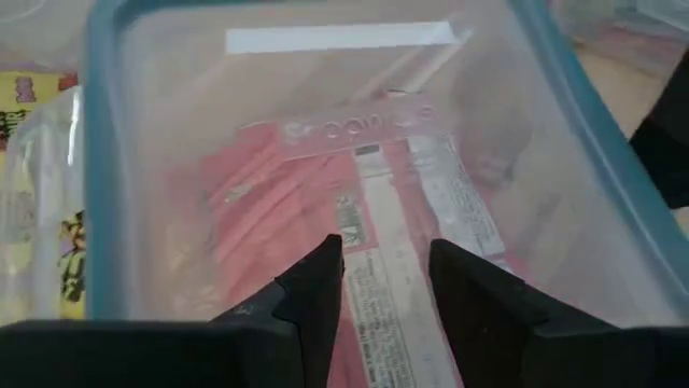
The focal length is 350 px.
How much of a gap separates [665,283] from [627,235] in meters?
0.02

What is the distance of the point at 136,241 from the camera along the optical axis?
13.4 centimetres

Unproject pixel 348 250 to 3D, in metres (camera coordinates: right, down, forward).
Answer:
(0.000, 0.020, 0.131)

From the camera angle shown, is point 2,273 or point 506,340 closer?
point 506,340

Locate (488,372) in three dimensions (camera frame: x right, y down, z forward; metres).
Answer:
(0.028, 0.035, 0.069)

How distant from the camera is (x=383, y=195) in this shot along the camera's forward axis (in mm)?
141

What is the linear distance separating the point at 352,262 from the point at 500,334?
70 millimetres

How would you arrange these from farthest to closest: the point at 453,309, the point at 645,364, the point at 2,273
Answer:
the point at 2,273 > the point at 453,309 > the point at 645,364

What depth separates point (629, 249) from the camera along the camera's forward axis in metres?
0.15

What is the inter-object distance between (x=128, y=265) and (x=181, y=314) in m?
0.03

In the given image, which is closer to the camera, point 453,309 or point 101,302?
point 453,309

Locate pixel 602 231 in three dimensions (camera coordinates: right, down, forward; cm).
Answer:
(11.0, 1.5, 14.9)

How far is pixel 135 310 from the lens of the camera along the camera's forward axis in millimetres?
125

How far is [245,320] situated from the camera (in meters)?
0.06

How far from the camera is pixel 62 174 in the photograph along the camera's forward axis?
0.436 ft

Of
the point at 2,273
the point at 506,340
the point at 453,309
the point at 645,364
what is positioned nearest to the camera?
the point at 645,364

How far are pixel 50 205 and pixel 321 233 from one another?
0.10 meters

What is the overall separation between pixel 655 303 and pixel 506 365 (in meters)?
0.12

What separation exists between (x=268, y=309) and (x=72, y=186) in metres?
0.12

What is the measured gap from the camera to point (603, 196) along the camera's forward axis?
154mm

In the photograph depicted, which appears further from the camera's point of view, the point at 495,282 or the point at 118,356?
the point at 495,282

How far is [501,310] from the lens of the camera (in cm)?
6.4

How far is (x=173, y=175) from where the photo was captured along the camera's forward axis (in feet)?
0.47
